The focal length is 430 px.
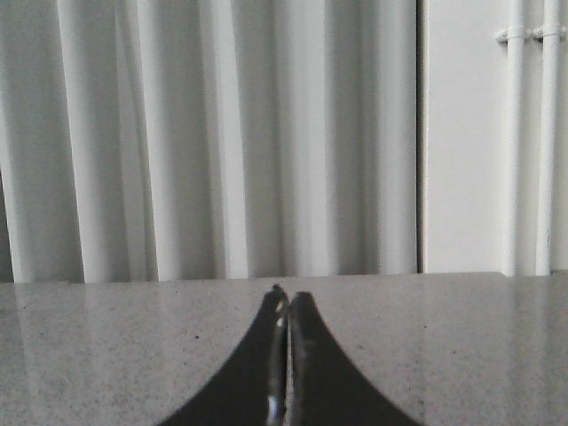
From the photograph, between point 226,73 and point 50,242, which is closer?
point 226,73

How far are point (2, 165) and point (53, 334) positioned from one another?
0.34 m

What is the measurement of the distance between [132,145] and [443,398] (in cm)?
57.3

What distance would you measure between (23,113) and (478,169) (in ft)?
2.34

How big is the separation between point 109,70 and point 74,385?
19.05 inches

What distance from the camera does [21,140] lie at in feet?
2.31

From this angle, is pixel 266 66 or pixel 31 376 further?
pixel 266 66

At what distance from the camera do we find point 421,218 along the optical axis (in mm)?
677

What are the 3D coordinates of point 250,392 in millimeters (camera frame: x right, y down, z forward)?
(-6, 30, 70)

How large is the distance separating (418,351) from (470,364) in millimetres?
49

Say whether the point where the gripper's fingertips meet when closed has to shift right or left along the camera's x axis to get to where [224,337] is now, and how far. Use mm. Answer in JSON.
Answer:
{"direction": "left", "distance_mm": 71}

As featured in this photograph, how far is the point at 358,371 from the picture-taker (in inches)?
3.07

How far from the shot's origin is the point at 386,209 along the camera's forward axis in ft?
2.23

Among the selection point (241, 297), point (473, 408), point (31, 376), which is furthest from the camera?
point (241, 297)

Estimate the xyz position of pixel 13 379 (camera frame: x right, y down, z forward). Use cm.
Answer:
(-25.9, 16.6, 41.4)

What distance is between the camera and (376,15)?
64.9 centimetres

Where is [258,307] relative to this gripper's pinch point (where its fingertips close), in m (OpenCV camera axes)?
(-0.038, 0.104, 0.453)

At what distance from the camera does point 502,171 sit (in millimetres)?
649

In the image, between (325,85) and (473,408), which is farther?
(325,85)

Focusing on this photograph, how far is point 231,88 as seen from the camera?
669mm

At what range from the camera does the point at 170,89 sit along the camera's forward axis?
675 mm

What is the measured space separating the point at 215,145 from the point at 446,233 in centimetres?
38.9

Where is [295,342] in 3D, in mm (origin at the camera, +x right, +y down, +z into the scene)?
(2, 28, 89)

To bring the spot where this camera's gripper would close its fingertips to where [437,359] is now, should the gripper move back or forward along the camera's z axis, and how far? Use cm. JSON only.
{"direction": "forward", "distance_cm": 29.6}

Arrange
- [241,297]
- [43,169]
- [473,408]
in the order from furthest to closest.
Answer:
[43,169]
[241,297]
[473,408]

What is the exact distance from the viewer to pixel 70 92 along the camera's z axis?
0.68m

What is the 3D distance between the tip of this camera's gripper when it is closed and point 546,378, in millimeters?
356
